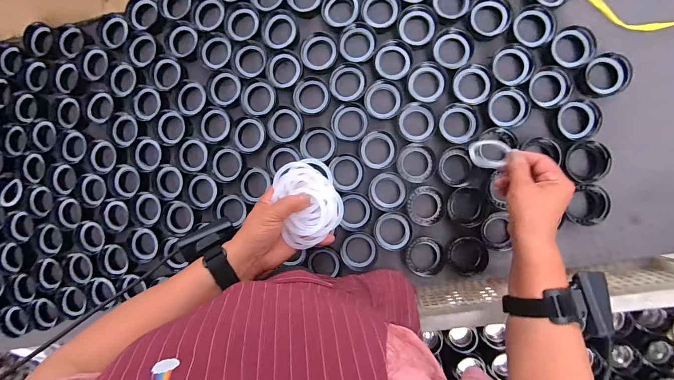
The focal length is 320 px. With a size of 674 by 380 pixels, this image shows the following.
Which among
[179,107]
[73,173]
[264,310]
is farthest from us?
[73,173]

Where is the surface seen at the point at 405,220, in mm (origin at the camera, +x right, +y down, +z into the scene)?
(124, 56, 576)

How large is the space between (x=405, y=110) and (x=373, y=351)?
420 millimetres

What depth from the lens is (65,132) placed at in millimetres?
683

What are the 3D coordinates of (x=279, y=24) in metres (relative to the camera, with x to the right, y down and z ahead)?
(-0.110, -0.314, 0.604)

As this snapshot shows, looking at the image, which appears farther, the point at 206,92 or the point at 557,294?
the point at 206,92

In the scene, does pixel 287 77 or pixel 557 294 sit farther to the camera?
pixel 287 77

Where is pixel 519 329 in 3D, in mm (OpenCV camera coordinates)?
(216, 165, 378)

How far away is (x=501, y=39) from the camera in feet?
1.888

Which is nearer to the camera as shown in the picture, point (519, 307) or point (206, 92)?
point (519, 307)

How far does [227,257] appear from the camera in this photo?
14.78 inches

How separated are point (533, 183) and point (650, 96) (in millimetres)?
397

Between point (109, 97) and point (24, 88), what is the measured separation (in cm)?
23.3

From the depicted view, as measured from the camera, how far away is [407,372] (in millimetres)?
252

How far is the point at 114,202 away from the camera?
65.5 centimetres

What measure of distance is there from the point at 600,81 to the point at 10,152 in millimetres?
1229

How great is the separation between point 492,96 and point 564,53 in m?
0.159

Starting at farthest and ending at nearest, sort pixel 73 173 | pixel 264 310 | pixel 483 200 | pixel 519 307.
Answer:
pixel 73 173 > pixel 483 200 > pixel 519 307 > pixel 264 310

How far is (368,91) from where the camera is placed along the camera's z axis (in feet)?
1.854

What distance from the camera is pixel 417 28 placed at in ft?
1.863

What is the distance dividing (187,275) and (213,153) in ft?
1.000

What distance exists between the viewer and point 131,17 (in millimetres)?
640

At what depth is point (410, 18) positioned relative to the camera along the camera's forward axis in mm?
560
